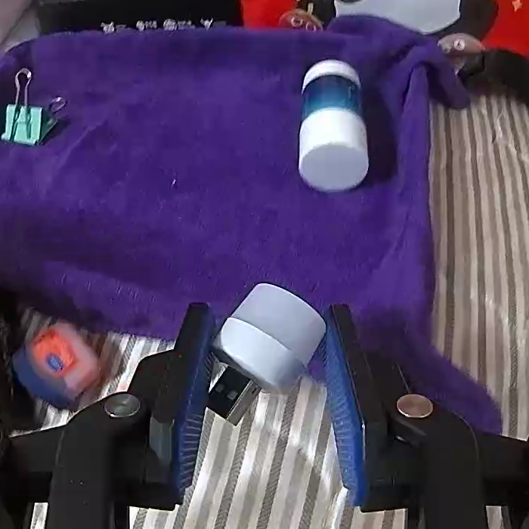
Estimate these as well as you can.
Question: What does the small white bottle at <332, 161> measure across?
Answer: 3.3 centimetres

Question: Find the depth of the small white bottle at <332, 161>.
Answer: 23.0 centimetres

